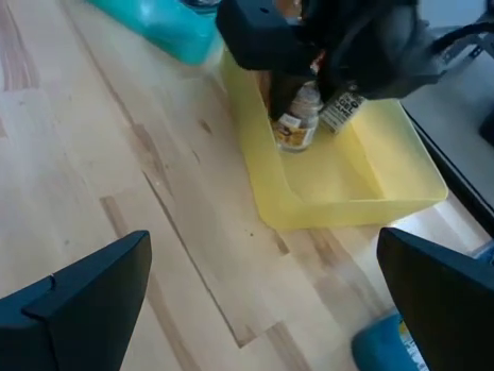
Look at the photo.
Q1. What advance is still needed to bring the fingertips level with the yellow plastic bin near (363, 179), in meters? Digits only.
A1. 0.290

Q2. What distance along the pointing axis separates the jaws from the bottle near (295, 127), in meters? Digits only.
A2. 0.238

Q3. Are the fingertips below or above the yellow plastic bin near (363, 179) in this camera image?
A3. below

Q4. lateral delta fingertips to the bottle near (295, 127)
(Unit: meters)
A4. right 0.040

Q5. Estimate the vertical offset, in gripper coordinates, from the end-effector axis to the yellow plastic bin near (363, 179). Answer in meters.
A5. down 0.076

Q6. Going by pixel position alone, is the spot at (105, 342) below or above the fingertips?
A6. below

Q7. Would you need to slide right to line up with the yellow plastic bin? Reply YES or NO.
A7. YES

